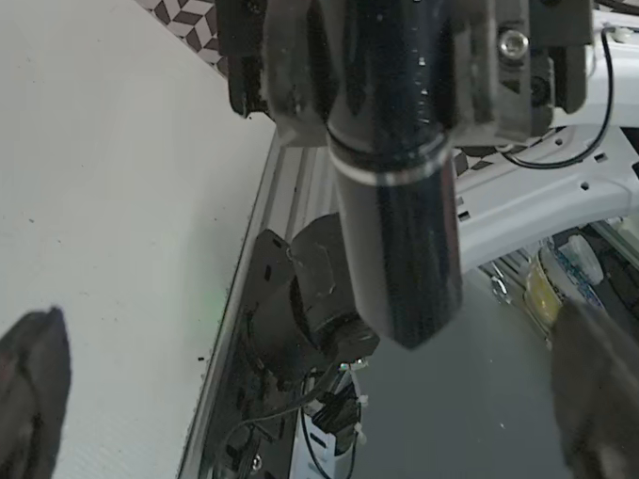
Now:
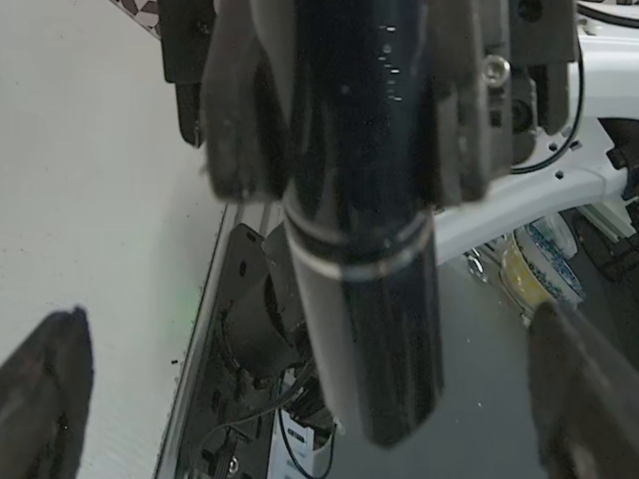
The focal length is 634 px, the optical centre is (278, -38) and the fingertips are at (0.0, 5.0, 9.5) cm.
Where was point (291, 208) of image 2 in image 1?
[336, 125]
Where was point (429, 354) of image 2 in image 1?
[447, 262]
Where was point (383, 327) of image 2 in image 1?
[407, 227]
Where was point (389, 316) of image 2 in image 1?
[412, 218]
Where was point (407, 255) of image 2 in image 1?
[428, 168]
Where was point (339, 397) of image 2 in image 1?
[374, 294]
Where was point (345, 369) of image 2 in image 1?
[380, 263]
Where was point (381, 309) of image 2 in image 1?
[405, 211]
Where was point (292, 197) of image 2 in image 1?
[339, 106]
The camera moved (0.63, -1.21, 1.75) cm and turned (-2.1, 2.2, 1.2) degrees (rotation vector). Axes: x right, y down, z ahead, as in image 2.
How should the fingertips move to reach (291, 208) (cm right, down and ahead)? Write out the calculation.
Match in image 1: (336, 125)
Lens distortion: small
Without the rotation = (336, 125) rotated by (2.1, -2.2, -1.2) degrees = (314, 99)
Disparity in y = 99 - 208 = -109 px
Pixels from centre = 99 - (-38) = 137 px
Depth = (focal length * move down - pixels from centre * move ahead) / disparity = (634 * (-1.21) - 137 * 1.75) / (-109) = (-767.14 - 239.75) / (-109) = -1006.89 / (-109) = 9.2 cm
Right of the camera: about 0.2 cm
Down from the camera: about 3.4 cm
From the fingertips = (right, down, depth) - fingertips = (0.2, 3.4, 9.2) - (0.0, 5.0, 9.5) = (0.2, -1.6, -0.3) cm
Between the fingers? maybe
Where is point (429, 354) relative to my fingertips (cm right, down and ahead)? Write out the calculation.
Match in image 1: (447, 262)
Lens distortion: small
Without the rotation = (447, 262) rotated by (2.1, -2.2, -1.2) degrees = (424, 228)
Disparity in y = 228 - 354 = -126 px
Pixels from centre = 228 - (-38) = 266 px
Depth = (focal length * move down - pixels from centre * move ahead) / disparity = (634 * (-1.21) - 266 * 1.75) / (-126) = (-767.14 - 465.5) / (-126) = -1232.64 / (-126) = 9.8 cm
Right of the camera: about 2.3 cm
Down from the camera: about 5.6 cm
From the fingertips = (right, down, depth) - fingertips = (2.3, 5.6, 9.8) - (0.0, 5.0, 9.5) = (2.3, 0.6, 0.3) cm
Between the fingers? maybe
